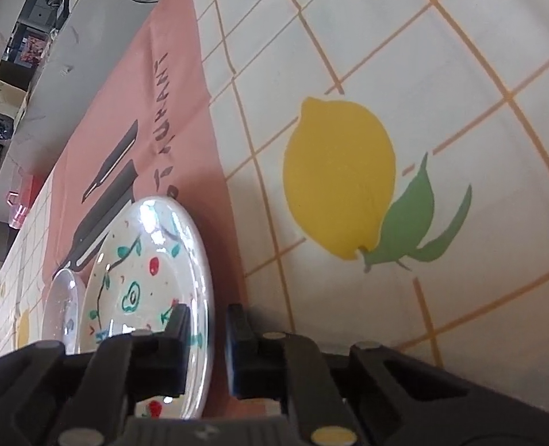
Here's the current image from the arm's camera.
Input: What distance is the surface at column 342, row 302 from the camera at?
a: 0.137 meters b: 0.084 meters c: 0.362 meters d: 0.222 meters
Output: a: 0.137 meters
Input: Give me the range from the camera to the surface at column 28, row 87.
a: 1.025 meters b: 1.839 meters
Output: b: 1.839 meters
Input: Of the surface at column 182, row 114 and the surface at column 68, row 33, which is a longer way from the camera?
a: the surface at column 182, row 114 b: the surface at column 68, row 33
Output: b: the surface at column 68, row 33
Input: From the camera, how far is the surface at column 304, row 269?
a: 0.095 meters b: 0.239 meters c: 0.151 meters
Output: c: 0.151 meters
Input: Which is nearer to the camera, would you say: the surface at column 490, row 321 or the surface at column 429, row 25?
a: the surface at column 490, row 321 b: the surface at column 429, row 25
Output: a: the surface at column 490, row 321
